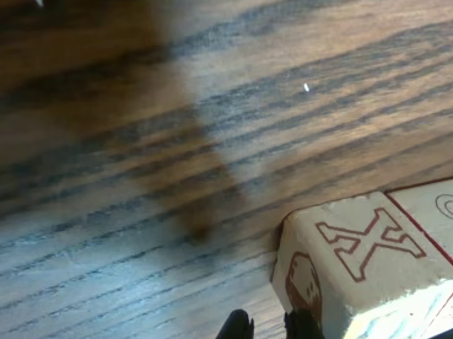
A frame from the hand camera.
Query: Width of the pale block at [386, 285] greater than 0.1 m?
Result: no
